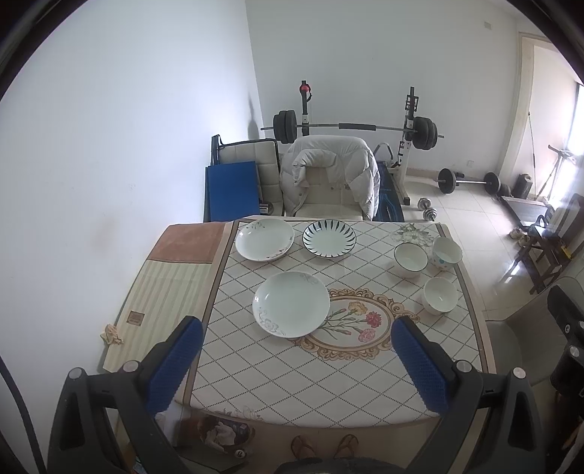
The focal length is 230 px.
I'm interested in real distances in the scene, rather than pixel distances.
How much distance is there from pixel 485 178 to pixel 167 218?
10.656 ft

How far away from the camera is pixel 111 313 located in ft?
1.809

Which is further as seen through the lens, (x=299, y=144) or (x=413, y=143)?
(x=413, y=143)

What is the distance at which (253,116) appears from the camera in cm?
190.0

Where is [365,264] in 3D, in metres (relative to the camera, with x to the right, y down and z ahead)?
(0.219, 0.080, 0.664)

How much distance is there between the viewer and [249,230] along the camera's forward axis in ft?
2.685

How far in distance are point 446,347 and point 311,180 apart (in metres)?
1.069

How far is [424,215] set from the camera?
5.802ft

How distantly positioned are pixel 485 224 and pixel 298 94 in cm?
225.2

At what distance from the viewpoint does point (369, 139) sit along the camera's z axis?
2103 mm

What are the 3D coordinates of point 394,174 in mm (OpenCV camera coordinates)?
(1054, -664, 2165)

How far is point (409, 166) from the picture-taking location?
2.287 metres

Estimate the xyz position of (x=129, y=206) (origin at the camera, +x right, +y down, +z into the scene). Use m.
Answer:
(-0.570, -0.116, 0.658)

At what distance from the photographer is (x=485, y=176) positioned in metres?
2.057

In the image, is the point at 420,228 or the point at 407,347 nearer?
the point at 407,347

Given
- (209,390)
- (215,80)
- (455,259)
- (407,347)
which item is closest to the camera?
(407,347)

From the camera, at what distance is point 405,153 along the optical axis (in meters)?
1.927

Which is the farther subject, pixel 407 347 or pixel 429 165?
pixel 429 165

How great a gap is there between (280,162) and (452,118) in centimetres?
200.9

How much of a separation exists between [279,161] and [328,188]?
1.060ft

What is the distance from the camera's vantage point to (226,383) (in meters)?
0.443

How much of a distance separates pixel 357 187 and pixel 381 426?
1115mm

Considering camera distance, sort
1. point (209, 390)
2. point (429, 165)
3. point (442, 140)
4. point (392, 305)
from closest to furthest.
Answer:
point (209, 390) → point (392, 305) → point (442, 140) → point (429, 165)
